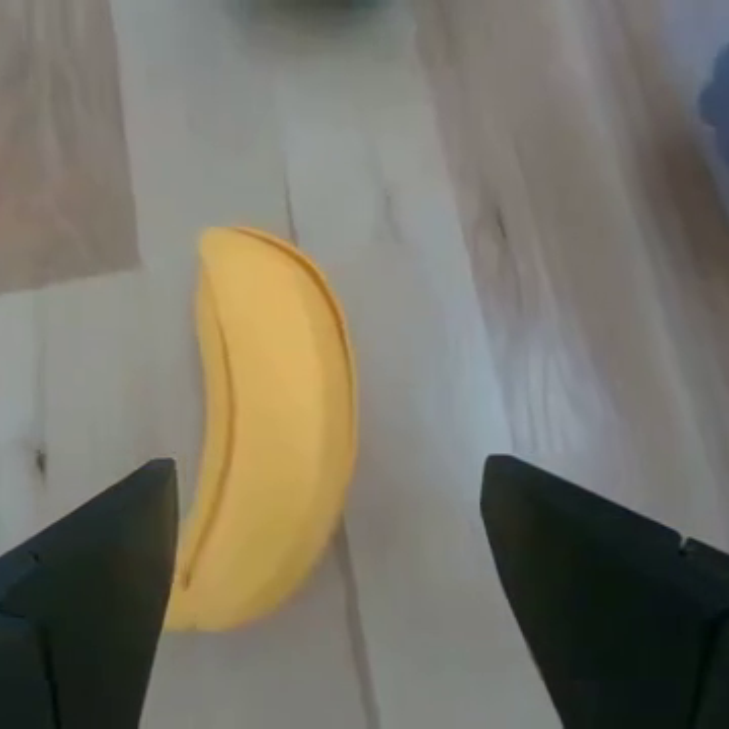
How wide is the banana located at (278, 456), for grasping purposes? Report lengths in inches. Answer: 1.3
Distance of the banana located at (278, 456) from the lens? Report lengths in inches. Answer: 5.4
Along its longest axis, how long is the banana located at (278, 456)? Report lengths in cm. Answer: 8.5
